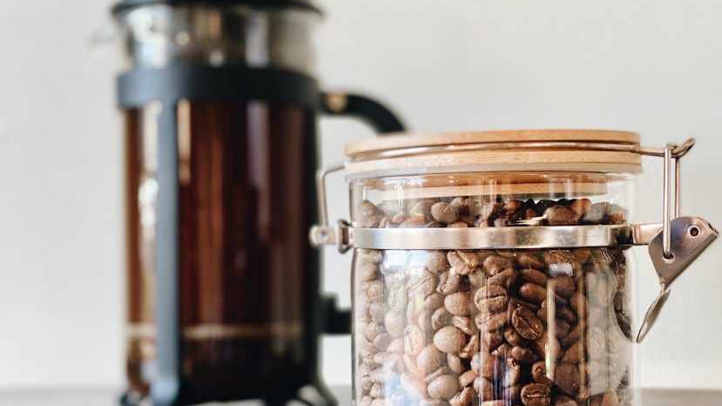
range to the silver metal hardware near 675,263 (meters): 0.55
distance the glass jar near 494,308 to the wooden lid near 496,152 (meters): 0.05
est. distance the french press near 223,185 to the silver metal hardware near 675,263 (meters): 0.26
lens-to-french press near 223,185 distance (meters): 0.73
